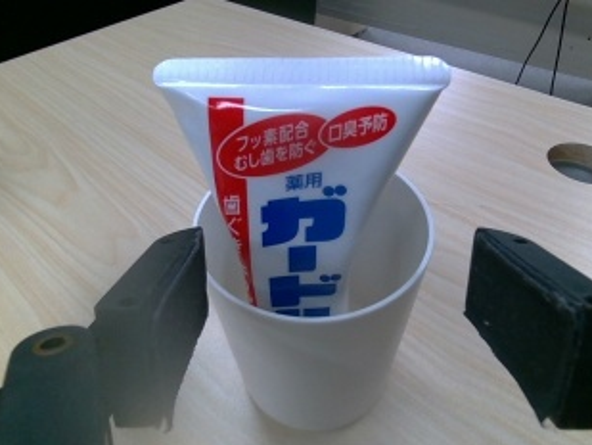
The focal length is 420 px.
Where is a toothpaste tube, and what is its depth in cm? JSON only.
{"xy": [299, 125], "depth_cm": 8.6}
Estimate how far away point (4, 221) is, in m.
0.283
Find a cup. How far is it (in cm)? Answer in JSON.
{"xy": [313, 361], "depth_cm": 12.6}
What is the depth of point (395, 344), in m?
0.146
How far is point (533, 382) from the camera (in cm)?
7.8
